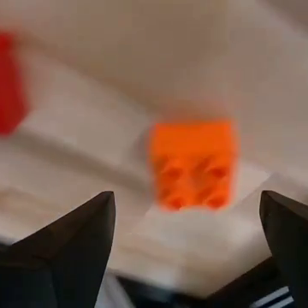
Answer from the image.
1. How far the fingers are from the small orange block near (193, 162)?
approx. 16 mm
